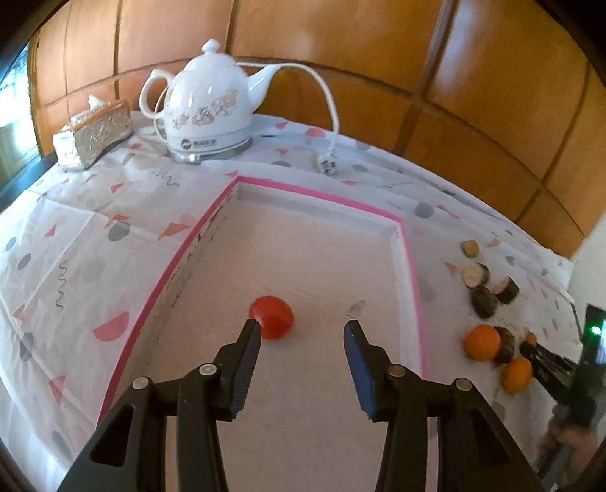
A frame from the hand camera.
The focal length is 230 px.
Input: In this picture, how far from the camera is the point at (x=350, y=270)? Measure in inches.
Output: 8.3 in
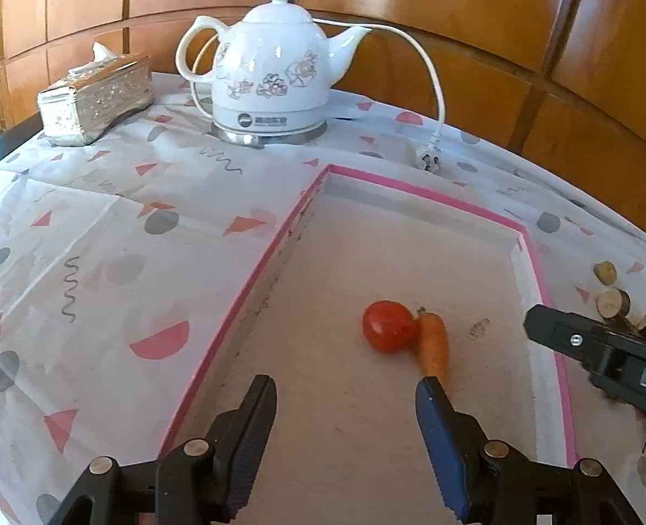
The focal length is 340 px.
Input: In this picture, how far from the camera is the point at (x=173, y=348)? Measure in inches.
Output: 6.7 in
